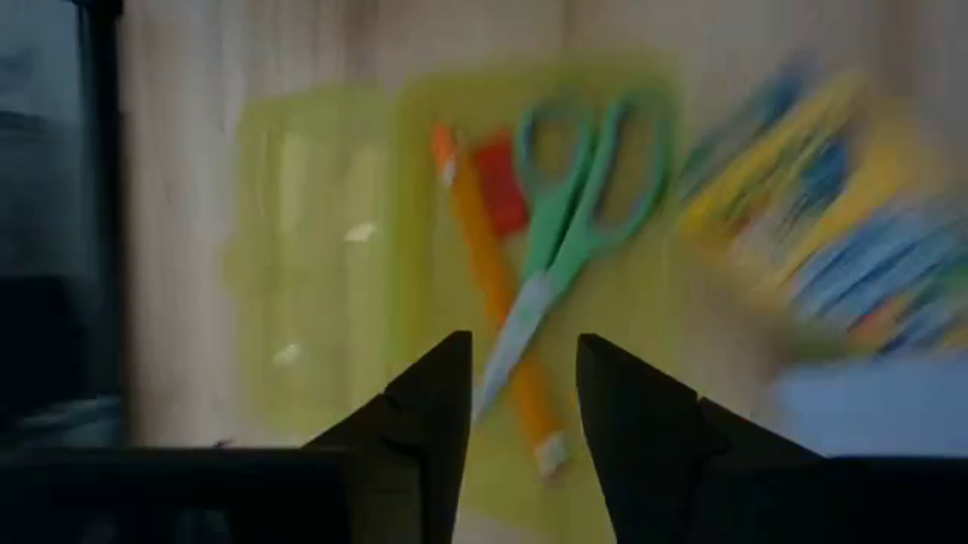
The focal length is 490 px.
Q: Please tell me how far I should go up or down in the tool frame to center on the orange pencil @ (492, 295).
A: Down by 40 mm.
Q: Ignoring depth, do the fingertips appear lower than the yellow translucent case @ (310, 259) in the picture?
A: Yes.
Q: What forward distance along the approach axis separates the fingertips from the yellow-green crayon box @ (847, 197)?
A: 76 mm.
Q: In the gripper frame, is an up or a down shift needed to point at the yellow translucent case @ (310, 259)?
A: Down.
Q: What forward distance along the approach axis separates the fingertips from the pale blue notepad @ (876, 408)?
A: 50 mm.
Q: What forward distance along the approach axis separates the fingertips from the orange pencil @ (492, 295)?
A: 138 mm.
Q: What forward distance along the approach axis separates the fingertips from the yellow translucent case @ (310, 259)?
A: 207 mm.
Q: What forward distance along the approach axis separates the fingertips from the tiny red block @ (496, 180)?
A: 159 mm.
